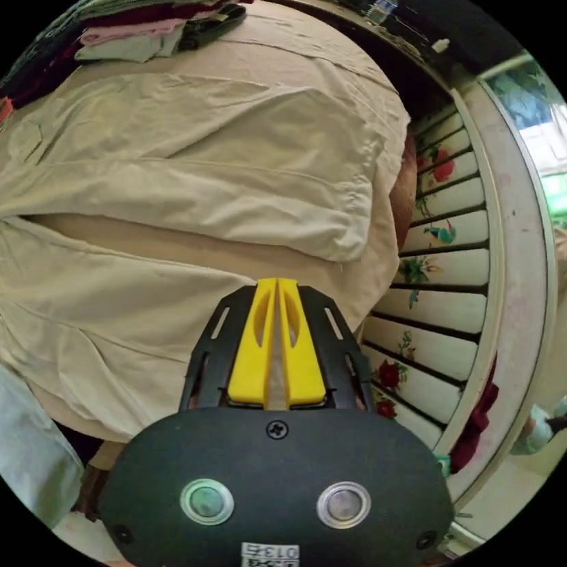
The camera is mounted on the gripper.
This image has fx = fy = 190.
The depth at the spot at [384, 230] is 24.9 cm.
Between the spot at [381, 208] and the spot at [384, 230], the distance is 3.1 cm.
The estimated depth of the spot at [209, 227] from the camera is 19.4 cm.
The distance from the camera to the spot at [146, 269] is 17.3 cm.
In the real scene, the spot at [172, 380] and the spot at [353, 125] are separated by 42.3 cm, point to point.
Of the pair the spot at [353, 125] and the spot at [167, 162], the one farther out is the spot at [353, 125].
Looking through the camera, the spot at [381, 208] is about 24.2 cm away.
